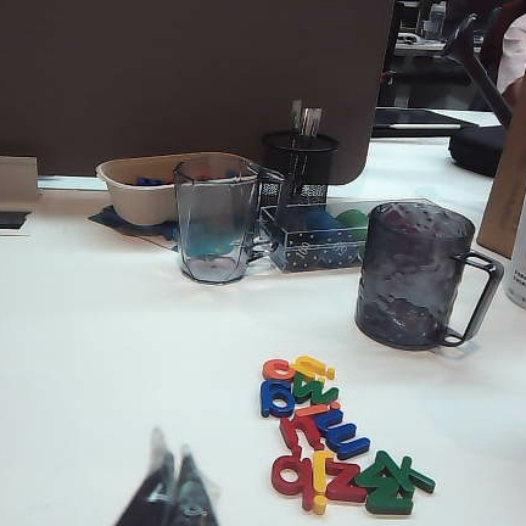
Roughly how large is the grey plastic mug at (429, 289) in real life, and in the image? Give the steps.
Physical size ≈ 11.4 cm
Opposite edges: (421, 350), (440, 207)
Size in pixels = √((440 - 421)² + (350 - 207)²) = 144 px
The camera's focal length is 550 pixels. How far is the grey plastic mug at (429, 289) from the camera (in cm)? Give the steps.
Distance from the camera = focal length · physical size / size in pixels = 550 · 11.4 / 144 = 43.5 cm
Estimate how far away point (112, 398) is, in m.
0.368
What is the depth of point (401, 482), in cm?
31.0
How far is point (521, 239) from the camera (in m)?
0.504
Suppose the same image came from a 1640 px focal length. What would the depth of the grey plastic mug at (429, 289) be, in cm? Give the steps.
Distance from the camera = focal length · physical size / size in pixels = 1640 · 11.4 / 144 = 129.8 cm
